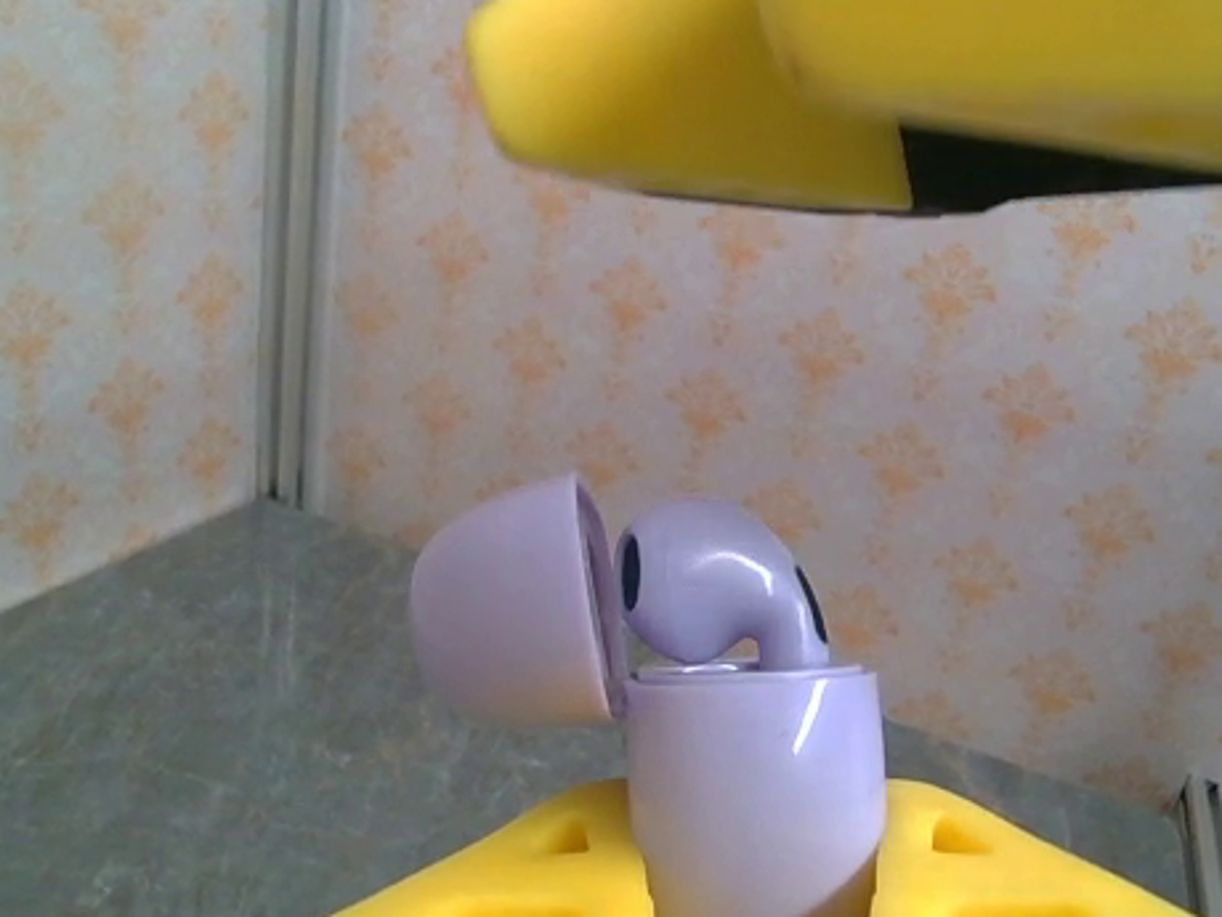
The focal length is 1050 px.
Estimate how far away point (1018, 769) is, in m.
0.678
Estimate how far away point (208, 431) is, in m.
0.782
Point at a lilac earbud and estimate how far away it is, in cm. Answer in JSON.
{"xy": [710, 580], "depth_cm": 7.8}
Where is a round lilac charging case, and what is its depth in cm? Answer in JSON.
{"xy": [755, 764], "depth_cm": 7.1}
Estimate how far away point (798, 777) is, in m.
0.072
